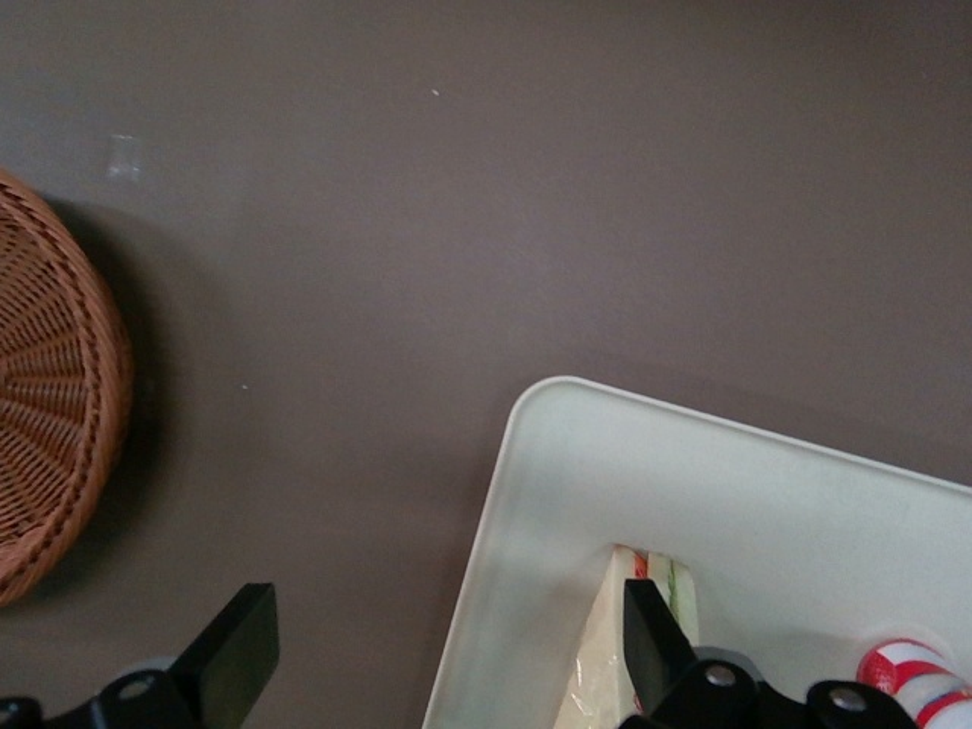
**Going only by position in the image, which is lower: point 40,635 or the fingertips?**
Point 40,635 is lower in the image.

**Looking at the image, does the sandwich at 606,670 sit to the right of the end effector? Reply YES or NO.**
YES

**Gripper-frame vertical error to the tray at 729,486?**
Move 1.6 in down.

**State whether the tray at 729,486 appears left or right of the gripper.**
It's right for the tray at 729,486.

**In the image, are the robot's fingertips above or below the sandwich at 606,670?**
The robot's fingertips appear above the sandwich at 606,670 in the image.

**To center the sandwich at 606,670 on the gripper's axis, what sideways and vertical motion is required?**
It's 3.2 in right and 5.8 in down.

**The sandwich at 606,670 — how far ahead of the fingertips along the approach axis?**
6.1 in forward.

